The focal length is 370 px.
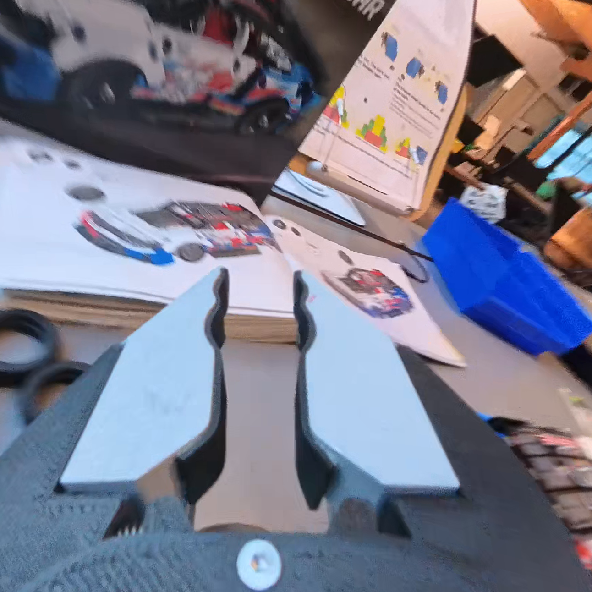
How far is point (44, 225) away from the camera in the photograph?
0.794 ft

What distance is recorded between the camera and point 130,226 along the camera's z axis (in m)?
0.28

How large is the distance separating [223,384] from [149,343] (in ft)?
0.07

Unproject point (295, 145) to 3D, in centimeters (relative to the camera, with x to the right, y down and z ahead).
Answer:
(-0.3, -16.4, 41.2)

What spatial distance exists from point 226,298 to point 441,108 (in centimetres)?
63.4

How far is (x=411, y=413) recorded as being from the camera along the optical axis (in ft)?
0.26

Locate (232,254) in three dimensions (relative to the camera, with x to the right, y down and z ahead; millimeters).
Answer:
(-57, -35, 321)

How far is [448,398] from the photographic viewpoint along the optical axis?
0.08 metres

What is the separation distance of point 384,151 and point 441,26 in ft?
0.66

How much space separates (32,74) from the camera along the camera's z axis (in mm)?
302

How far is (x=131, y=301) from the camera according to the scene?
0.743 ft

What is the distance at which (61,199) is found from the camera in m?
0.27

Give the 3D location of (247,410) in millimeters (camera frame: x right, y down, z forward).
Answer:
(-35, 80, 251)

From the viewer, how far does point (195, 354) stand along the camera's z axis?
89 mm

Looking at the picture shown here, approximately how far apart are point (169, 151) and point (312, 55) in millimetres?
167

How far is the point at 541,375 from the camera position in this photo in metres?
0.64

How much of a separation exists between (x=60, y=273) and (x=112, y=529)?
19.8 centimetres
